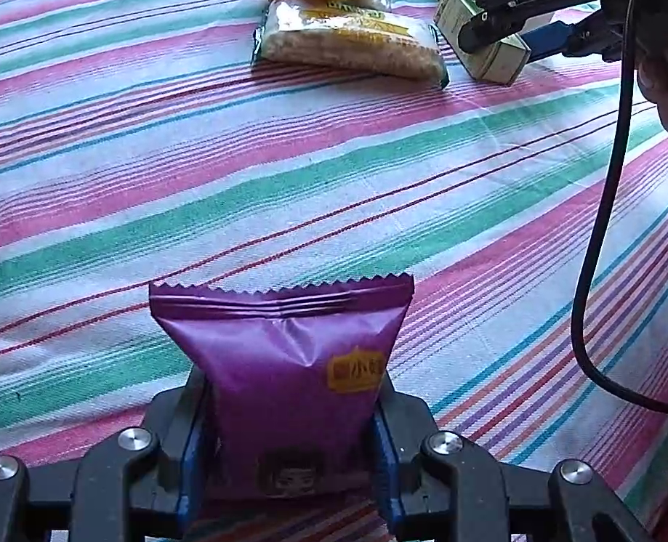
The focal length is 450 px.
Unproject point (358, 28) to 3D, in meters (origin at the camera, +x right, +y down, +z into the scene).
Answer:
(0.015, -0.123, 0.204)

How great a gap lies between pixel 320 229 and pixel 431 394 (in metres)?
0.069

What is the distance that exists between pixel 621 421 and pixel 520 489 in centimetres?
11.1

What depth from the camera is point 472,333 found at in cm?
15.1

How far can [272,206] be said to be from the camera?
16.0 centimetres

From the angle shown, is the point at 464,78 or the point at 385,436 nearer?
the point at 385,436

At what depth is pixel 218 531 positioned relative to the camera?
4.07 inches

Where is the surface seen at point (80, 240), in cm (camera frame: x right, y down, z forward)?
(-8.7, -0.9, 13.5)

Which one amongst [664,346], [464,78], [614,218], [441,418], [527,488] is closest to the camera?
[527,488]

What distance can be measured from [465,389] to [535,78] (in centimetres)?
22.8

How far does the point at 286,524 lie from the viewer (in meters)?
0.108

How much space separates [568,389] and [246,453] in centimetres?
12.2

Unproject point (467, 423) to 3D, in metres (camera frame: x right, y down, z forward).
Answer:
(0.043, 0.049, 0.134)

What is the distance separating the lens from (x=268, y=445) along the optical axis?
0.286ft

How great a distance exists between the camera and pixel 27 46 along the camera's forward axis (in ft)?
0.598

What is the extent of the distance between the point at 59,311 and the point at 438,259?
13.4cm

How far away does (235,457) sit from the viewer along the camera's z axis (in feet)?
0.288

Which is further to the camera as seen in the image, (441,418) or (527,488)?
(441,418)

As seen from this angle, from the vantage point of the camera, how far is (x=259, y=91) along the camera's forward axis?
0.192 meters

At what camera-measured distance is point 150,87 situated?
0.181 metres

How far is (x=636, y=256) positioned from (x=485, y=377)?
0.402ft

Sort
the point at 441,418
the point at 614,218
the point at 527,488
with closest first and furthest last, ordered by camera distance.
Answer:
1. the point at 527,488
2. the point at 441,418
3. the point at 614,218

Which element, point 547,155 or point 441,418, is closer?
point 441,418
